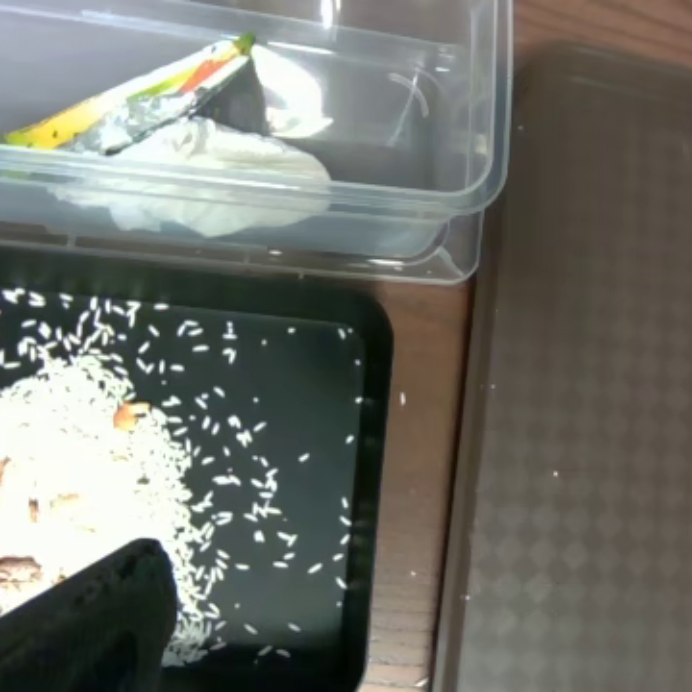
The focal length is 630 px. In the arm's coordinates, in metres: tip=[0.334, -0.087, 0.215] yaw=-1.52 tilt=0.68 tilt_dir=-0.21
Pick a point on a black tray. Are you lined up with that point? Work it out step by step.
Black tray: pixel (306, 377)
Going straight down, the gripper lands at: (346, 499)
Gap right in the image: about -0.022 m
Gap up in the image: about 0.059 m
Image right, in the arm's axes = (cos(yaw), sin(yaw)) = (cos(-1.52), sin(-1.52)) = (0.051, -0.999)
Image up, in the arm's axes = (-sin(yaw), cos(yaw)) = (0.999, 0.051)
Move = gap right * image right + gap up * image up = -0.022 * (0.051, -0.999) + 0.059 * (0.999, 0.051) = (0.058, 0.025) m
New position = tip + move = (0.334, -0.087) + (0.058, 0.025) = (0.392, -0.062) m
Length of the move = sqrt(0.058^2 + 0.025^2) = 0.063 m
Lined up (within 0.02 m)? 0.063 >= 0.02, so no
